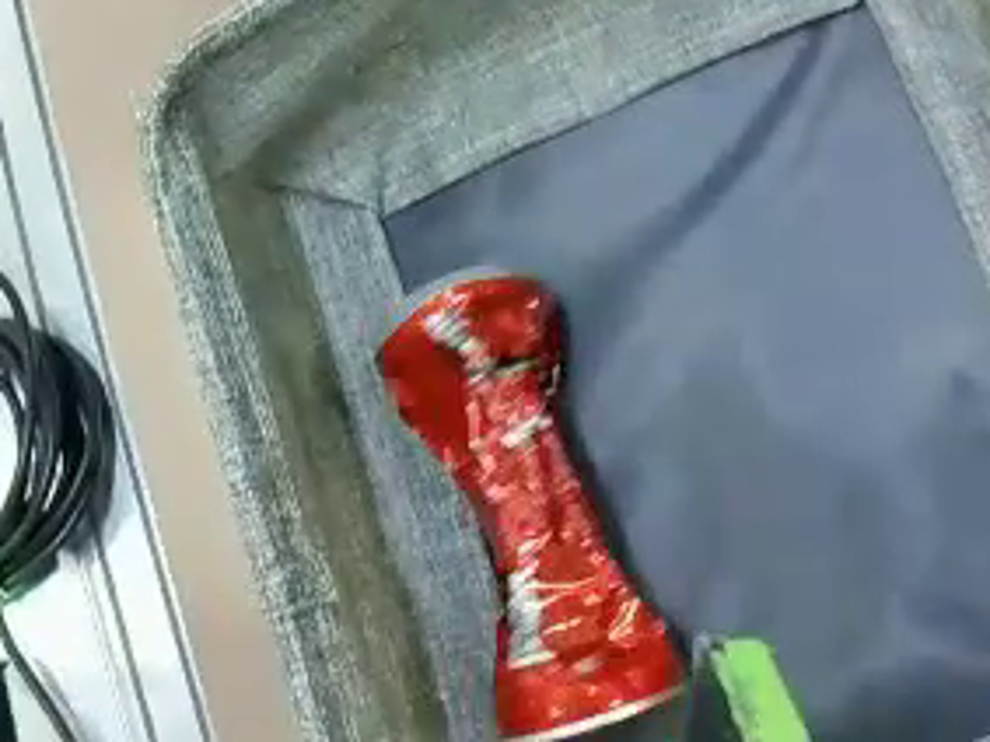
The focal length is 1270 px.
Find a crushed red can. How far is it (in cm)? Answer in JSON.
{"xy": [529, 551], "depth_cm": 32.0}
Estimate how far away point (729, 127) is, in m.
0.345
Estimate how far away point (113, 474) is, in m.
0.594
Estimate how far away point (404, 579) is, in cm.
36.9
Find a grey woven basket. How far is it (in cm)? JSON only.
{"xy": [264, 334], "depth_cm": 34.9}
